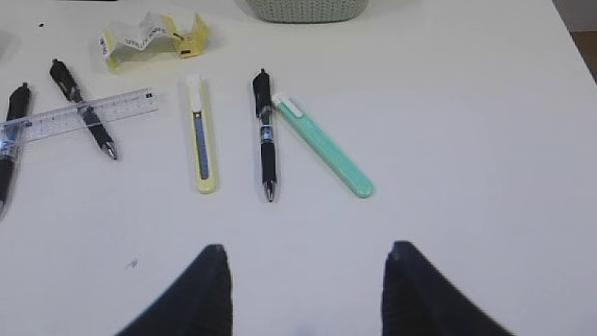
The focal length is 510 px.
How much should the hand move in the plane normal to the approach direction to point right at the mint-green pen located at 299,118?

0.002 meters right, 0.080 meters down.

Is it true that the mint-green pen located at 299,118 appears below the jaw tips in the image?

No.

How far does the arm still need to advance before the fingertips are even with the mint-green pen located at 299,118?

0.304 meters.

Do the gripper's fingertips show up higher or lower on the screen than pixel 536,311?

Higher.

